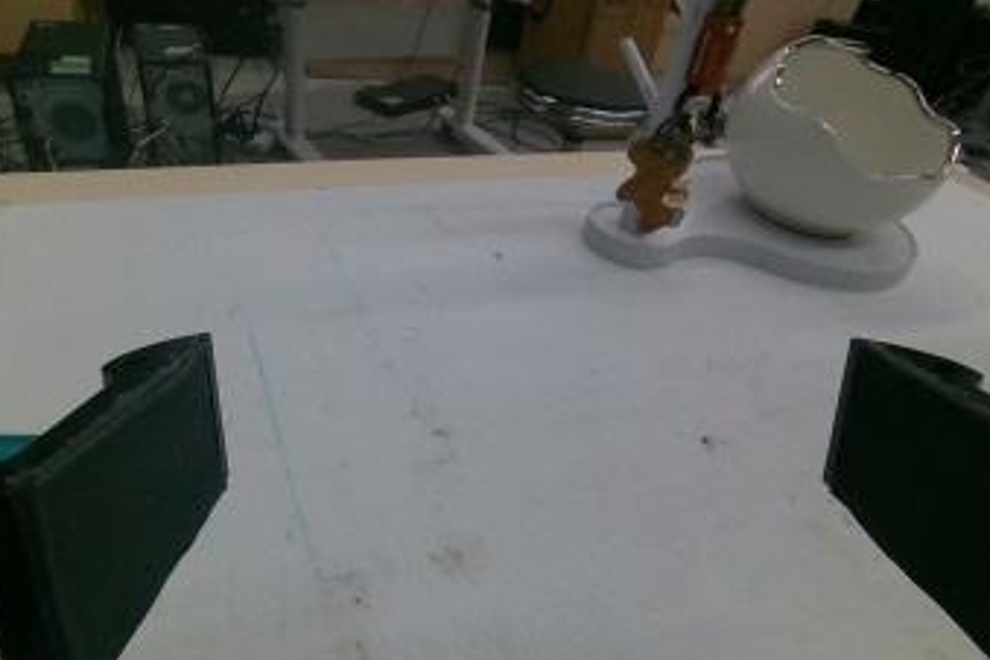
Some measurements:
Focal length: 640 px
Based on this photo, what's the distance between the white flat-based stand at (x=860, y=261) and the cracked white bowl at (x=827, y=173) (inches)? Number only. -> 2.6
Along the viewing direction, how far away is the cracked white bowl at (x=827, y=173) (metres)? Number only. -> 0.373
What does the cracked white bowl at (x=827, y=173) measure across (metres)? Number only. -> 0.123
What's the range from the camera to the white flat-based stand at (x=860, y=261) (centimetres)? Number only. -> 39.8
